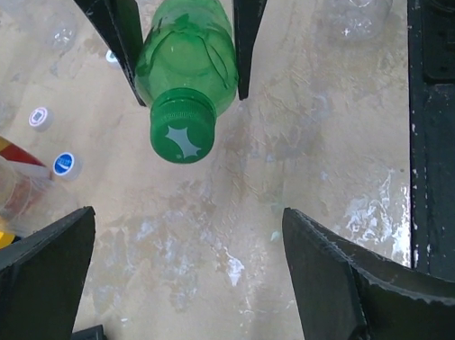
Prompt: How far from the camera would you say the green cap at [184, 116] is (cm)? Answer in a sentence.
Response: The camera sees the green cap at [184, 116] at a depth of 15.4 cm.

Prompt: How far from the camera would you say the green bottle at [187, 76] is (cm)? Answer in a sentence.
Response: The camera sees the green bottle at [187, 76] at a depth of 17.7 cm.

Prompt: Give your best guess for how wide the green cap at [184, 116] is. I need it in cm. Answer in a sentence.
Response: To grasp the green cap at [184, 116], the gripper must open about 2.9 cm.

